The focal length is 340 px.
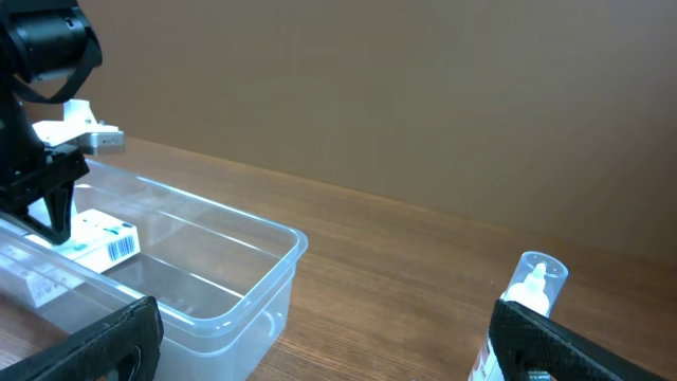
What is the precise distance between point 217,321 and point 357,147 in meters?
0.454

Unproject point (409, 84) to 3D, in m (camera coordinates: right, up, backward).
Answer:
(0.120, 0.169, -0.552)

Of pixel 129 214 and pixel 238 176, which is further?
pixel 238 176

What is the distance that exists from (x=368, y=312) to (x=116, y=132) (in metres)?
0.317

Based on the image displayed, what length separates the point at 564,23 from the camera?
1.509 feet

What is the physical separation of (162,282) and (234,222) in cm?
11.6

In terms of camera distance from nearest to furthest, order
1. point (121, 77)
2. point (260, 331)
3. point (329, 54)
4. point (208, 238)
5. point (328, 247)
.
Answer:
point (260, 331)
point (208, 238)
point (328, 247)
point (329, 54)
point (121, 77)

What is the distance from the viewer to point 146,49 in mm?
683

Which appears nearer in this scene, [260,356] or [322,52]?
[260,356]

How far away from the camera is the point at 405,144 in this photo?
0.590 meters

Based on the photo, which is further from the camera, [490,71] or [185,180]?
[185,180]

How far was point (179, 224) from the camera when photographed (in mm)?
367

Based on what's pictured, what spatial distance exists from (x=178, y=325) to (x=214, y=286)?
6.62 inches

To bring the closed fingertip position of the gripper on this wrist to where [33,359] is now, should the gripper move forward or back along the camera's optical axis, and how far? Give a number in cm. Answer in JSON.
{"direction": "back", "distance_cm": 3.4}

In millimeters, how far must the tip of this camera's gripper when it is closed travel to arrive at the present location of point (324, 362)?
239

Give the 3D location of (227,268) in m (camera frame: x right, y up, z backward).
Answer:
(-0.115, -0.085, -0.367)

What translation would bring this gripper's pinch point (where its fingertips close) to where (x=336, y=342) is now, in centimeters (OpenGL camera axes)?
(0.2, -11.0, -22.9)

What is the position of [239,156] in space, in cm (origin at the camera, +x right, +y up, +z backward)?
(-19.7, 6.8, -70.7)

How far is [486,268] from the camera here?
468mm

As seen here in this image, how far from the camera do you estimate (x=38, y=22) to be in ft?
0.830

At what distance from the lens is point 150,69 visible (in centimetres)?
69.6

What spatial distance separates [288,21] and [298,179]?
0.910ft

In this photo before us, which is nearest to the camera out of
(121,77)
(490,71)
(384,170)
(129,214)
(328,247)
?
(129,214)

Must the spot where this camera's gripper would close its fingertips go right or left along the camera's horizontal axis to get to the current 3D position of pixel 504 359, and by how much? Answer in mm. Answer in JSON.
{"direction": "right", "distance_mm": 45}

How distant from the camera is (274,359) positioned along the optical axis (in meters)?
0.299

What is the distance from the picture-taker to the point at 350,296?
15.13 inches

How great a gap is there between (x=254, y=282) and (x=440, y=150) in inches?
14.83
